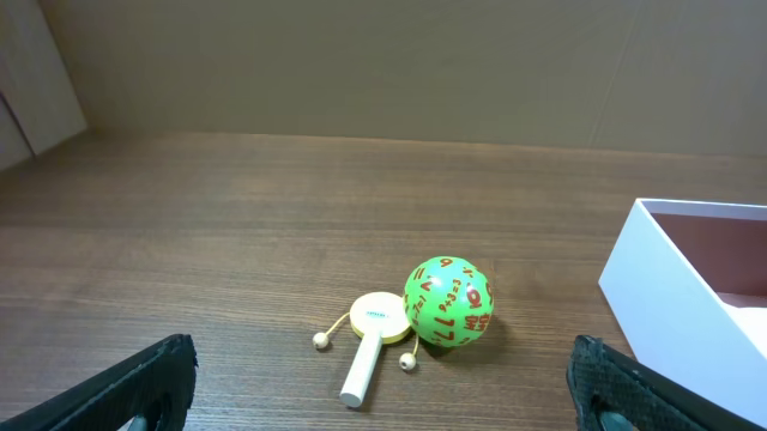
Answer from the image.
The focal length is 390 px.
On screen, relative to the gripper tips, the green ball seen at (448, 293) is higher.
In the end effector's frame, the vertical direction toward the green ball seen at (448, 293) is down.
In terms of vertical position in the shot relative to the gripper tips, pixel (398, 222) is further up.
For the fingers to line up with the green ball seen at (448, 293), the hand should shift 4.4 cm right.
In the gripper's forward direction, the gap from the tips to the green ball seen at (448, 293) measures 14.2 cm.
